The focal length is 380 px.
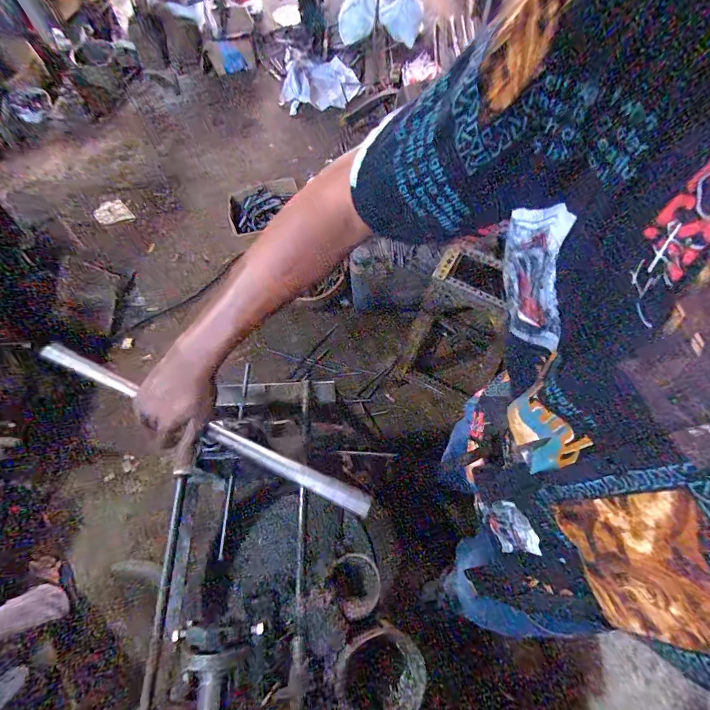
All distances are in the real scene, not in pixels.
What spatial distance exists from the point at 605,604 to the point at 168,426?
1.433 ft

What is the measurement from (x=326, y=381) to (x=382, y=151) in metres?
0.47

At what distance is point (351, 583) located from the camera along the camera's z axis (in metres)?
0.61

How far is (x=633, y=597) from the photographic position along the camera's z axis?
25.8cm

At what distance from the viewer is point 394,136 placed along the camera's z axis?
0.927 ft

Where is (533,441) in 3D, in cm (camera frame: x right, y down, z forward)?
(16.3, 7.9, 34.6)

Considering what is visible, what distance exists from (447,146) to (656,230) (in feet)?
0.44

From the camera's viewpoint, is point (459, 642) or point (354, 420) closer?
point (459, 642)

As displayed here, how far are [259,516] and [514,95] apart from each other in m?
0.66

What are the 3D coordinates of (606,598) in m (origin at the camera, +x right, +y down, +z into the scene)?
(0.188, 0.182, 0.283)

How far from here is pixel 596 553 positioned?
27.0 centimetres

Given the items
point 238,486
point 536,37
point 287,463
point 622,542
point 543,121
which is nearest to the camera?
point 536,37

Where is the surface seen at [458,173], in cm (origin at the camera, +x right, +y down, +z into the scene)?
(7.3, -12.8, 26.6)

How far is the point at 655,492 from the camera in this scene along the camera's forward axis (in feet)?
0.74

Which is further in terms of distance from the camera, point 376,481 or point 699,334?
point 376,481

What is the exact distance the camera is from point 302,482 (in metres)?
0.43

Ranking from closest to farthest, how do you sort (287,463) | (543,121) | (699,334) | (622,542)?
(699,334) → (543,121) → (622,542) → (287,463)

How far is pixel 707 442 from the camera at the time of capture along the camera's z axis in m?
0.18

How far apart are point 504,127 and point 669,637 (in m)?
0.34

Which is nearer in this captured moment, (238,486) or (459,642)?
(459,642)

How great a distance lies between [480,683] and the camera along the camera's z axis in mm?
508

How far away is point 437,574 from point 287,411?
370 mm

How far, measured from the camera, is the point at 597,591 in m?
0.29
